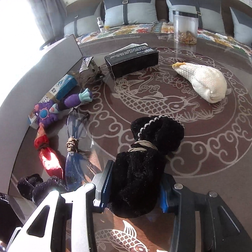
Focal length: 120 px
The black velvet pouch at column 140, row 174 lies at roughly 0.09 m from the camera.
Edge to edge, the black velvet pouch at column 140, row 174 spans 0.04 m.
